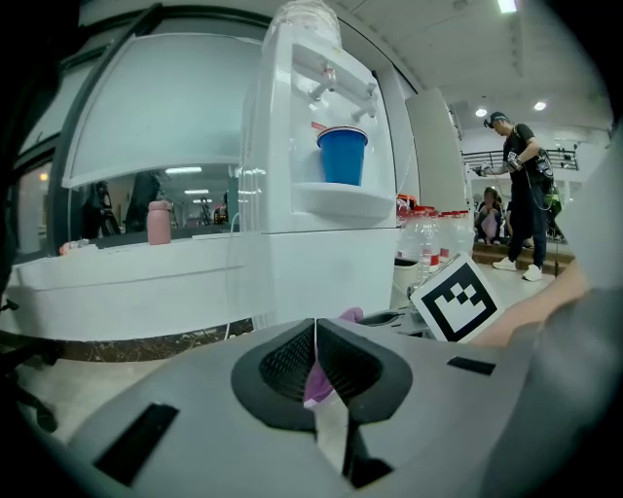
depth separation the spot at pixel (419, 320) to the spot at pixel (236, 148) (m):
0.547
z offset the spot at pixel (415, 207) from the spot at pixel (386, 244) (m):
0.460
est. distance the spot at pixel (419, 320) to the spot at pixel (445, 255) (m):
1.051
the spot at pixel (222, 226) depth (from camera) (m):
0.637
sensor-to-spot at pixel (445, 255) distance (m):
0.803
